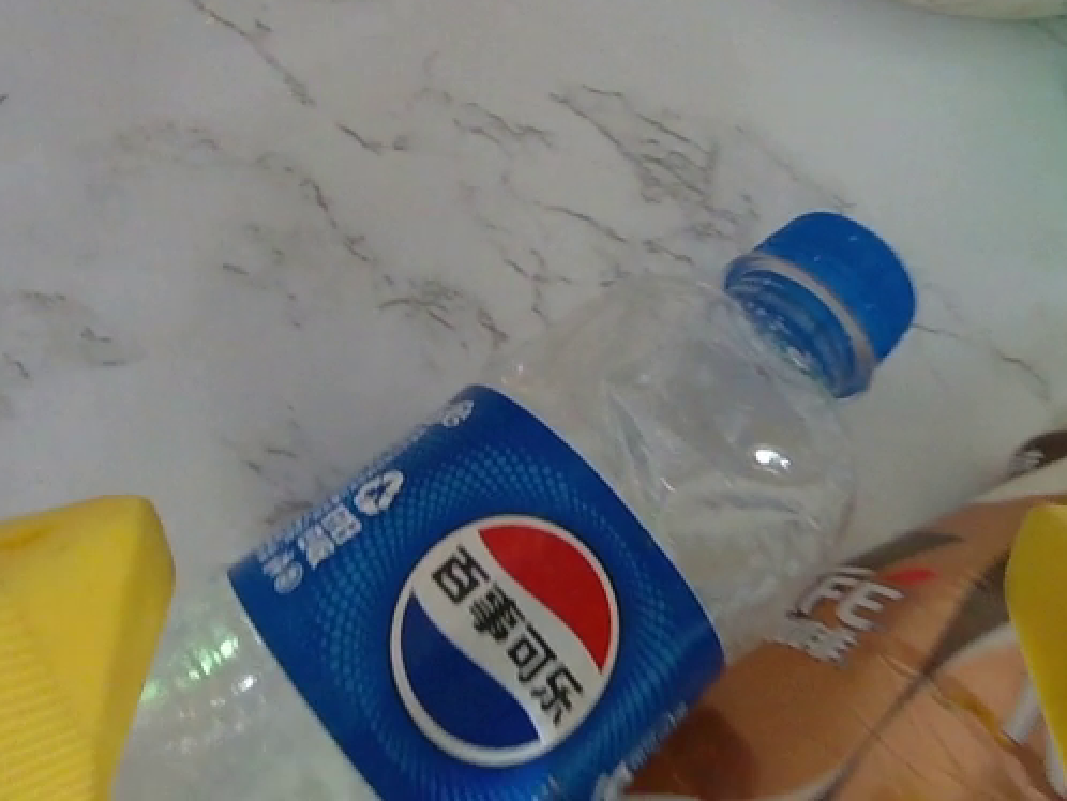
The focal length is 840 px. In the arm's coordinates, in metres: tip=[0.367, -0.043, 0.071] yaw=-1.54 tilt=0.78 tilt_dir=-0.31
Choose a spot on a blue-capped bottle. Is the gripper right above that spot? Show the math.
Blue-capped bottle: pixel (540, 611)
Where the gripper would land: (573, 542)
Gap right in the image ≈ -0.004 m
Gap up in the image ≈ -0.007 m
Image right, in the arm's axes = (cos(yaw), sin(yaw)) = (cos(-1.54), sin(-1.54)) = (0.031, -1.000)
Image up, in the arm's axes = (-sin(yaw), cos(yaw)) = (1.000, 0.031)
Move = gap right × image right + gap up × image up = -0.004 × (0.031, -1.000) + (-0.007) × (1.000, 0.031) = (-0.007, 0.004) m
Goal = tip + move = (0.367, -0.043) + (-0.007, 0.004) = (0.360, -0.039) m
Distance to move = √((-0.007)² + 0.004²) = 0.008 m
Lined up (within 0.02 m)? 0.008 < 0.02, so yes
